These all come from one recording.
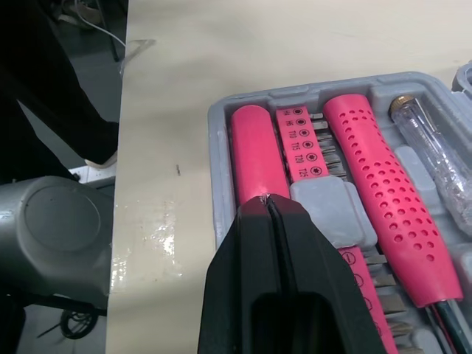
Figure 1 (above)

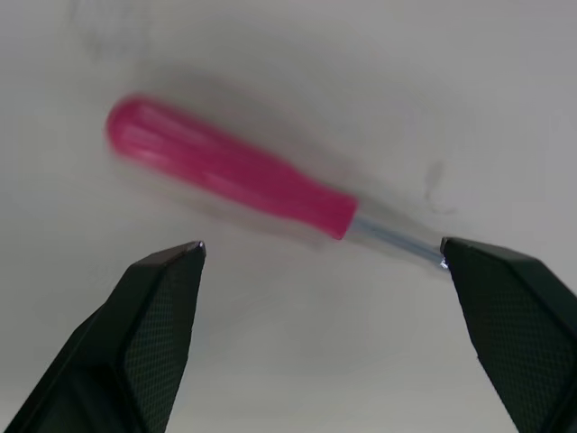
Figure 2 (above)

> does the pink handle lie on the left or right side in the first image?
right
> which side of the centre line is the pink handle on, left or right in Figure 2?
left
